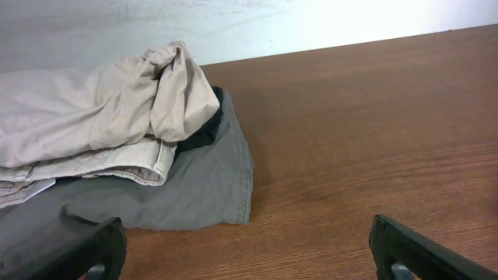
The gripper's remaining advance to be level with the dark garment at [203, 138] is 19.4 centimetres.
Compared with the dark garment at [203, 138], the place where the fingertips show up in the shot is lower.
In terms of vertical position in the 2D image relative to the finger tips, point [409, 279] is further down.
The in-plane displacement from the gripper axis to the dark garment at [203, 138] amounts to 5.4 centimetres to the left and 5.5 centimetres down.
